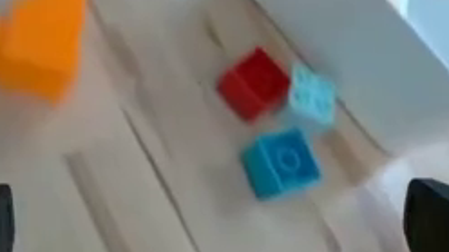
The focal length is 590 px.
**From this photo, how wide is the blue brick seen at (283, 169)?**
3.8 centimetres.

